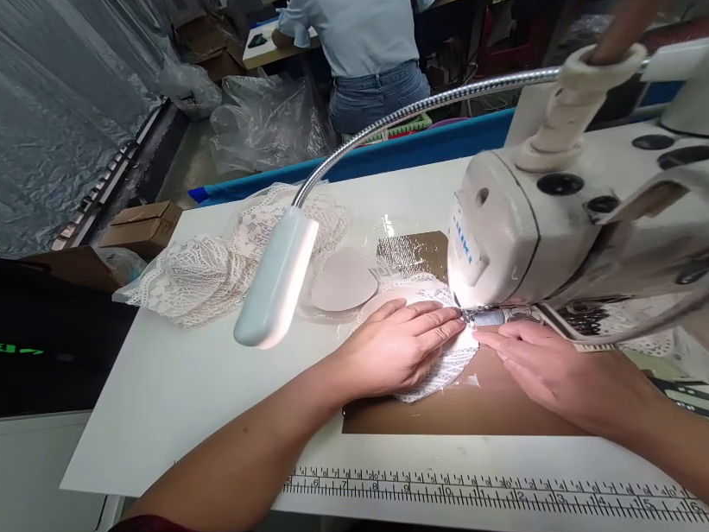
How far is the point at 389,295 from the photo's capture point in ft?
1.014

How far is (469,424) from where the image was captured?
22.0 centimetres

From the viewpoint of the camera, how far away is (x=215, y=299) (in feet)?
1.127

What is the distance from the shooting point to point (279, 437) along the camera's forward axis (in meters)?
0.196

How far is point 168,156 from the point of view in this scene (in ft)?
7.169

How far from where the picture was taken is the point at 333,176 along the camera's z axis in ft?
1.517

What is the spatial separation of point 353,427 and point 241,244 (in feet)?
0.999

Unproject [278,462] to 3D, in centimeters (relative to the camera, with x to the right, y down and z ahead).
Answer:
(-6.2, 21.0, 19.7)

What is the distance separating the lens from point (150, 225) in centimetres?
148.0

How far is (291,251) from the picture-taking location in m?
0.119

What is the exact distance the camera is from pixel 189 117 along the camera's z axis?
96.58 inches

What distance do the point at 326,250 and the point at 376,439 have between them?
276 mm

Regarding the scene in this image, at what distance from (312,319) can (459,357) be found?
0.536 feet

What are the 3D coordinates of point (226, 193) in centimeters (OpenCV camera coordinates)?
(-26.9, -19.8, 56.7)

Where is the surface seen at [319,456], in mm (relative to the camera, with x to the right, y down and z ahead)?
(-33, 231, 227)
